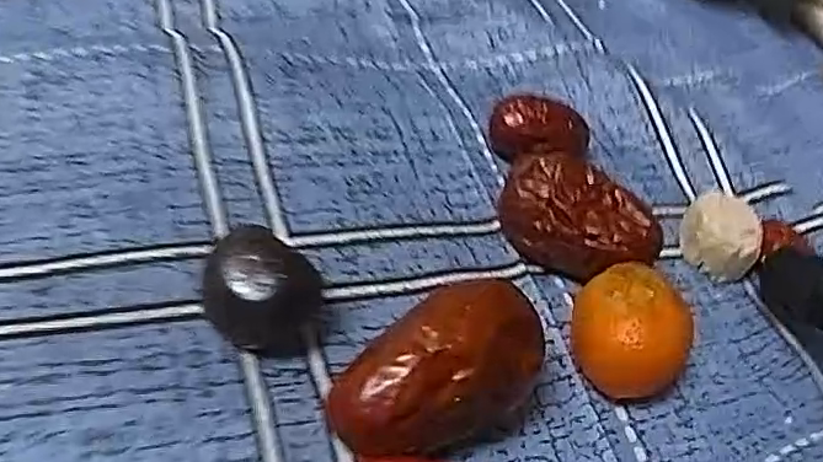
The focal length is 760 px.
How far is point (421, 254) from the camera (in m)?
0.187
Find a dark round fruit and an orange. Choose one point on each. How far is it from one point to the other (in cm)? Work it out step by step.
Dark round fruit: pixel (258, 286), depth ≈ 15.3 cm
Orange: pixel (628, 320), depth ≈ 15.7 cm
Offset across the image ≈ 8.0 cm
Depth offset = 15.7 − 15.3 = 0.4 cm
Total distance = √(offset across the image² + depth offset²) = √(8.0² + 0.4²) = 8.0 cm
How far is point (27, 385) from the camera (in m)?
0.146
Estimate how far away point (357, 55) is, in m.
0.233
